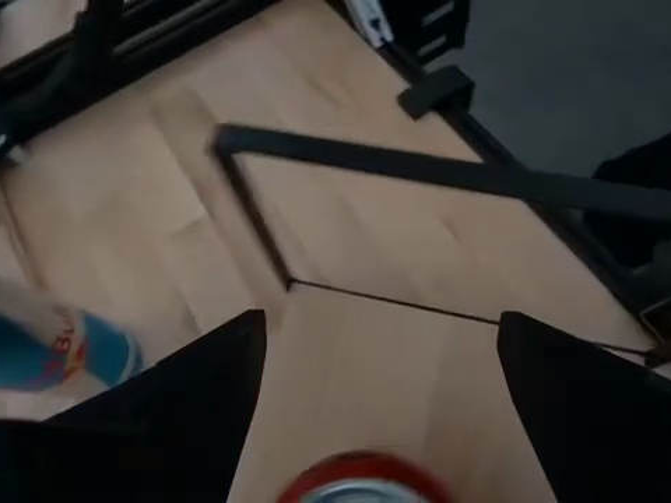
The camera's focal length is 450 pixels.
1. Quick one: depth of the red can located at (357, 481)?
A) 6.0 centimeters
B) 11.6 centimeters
B
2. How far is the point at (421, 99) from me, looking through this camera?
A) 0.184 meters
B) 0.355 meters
B
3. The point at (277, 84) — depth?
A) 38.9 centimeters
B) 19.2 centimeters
A
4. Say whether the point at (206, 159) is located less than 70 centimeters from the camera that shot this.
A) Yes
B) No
A
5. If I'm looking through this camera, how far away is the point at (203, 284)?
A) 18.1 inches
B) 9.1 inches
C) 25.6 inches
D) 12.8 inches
D
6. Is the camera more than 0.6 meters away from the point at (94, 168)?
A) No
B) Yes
A
